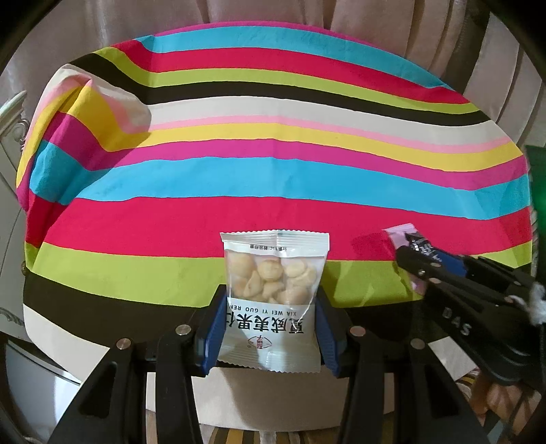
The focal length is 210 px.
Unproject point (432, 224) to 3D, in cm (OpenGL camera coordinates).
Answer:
(20.4, 0.9, -20.8)

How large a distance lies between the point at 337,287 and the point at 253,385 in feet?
0.313

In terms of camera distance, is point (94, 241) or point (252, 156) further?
point (252, 156)

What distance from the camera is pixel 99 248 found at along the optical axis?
0.139 meters

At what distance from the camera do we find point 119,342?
2.43 inches

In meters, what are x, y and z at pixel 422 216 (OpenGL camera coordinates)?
(0.188, 0.019, -0.212)

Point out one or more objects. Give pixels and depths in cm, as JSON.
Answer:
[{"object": "striped cloth", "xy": [273, 178], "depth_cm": 20.9}, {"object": "white nut packet", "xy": [273, 301], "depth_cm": 10.6}]

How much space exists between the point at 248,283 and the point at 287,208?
9.8 centimetres

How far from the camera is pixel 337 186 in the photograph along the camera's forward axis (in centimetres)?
21.5

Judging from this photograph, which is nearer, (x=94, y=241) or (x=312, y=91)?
(x=94, y=241)

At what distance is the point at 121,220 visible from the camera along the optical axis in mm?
156

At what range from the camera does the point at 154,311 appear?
0.123 metres

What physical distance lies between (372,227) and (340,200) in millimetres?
42

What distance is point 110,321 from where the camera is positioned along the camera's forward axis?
11.1 cm

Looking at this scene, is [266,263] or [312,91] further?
[312,91]

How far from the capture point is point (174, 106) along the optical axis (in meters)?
0.286

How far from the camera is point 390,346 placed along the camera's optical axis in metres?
0.066

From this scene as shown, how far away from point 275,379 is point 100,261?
0.162 m
